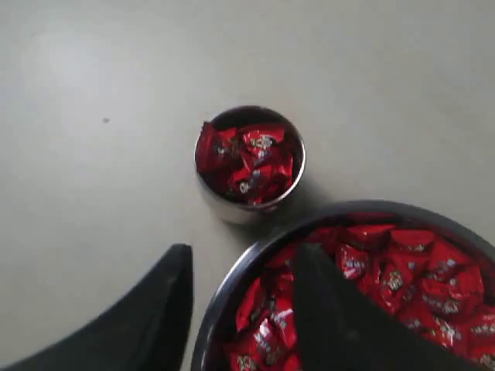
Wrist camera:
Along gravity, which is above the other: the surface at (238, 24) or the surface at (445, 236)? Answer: The surface at (445, 236).
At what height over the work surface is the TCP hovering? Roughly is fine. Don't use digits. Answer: Seventeen centimetres.
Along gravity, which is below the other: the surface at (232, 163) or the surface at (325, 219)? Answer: The surface at (325, 219).
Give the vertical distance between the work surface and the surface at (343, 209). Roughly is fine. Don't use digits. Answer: Four centimetres.
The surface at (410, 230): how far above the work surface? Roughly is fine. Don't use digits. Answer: Three centimetres.
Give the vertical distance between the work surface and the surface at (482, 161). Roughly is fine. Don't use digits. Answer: Zero centimetres.
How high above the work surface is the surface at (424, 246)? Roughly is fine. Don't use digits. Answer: Three centimetres.
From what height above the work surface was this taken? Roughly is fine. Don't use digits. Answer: Twenty-nine centimetres.
